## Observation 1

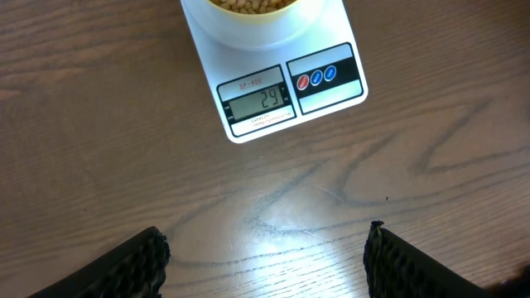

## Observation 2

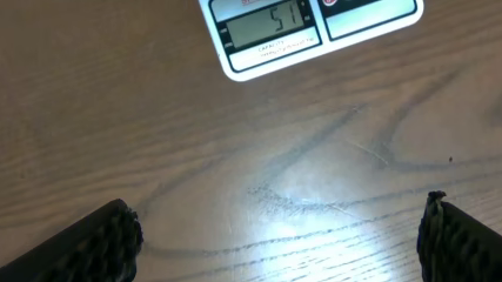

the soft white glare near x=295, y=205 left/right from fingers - Right by 0.01 m.
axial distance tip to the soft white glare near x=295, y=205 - 0.15 m.
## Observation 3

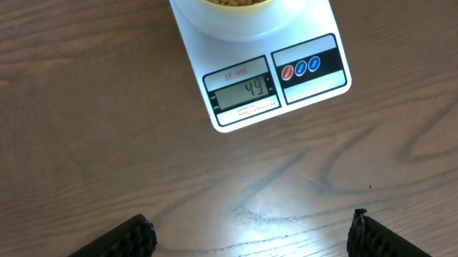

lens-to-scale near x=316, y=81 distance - 0.27 m.
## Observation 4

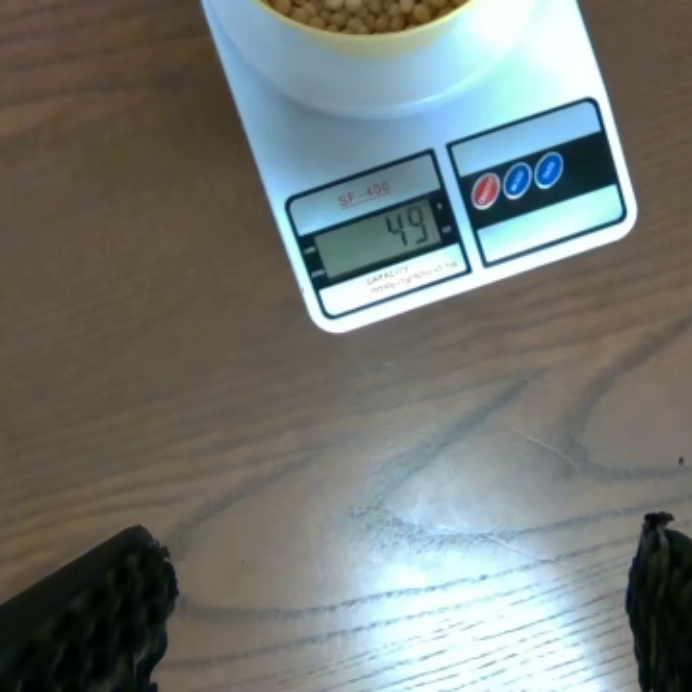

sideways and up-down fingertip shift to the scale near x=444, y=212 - Right by 0.02 m, up by 0.01 m.
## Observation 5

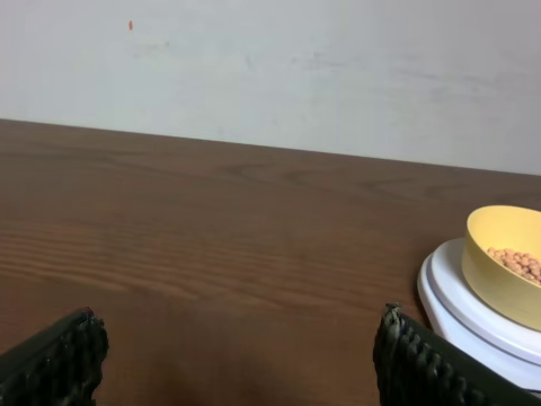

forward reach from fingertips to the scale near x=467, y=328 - 0.14 m.
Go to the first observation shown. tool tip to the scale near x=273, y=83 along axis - 0.20 m.
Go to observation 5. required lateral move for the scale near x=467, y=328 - Right.
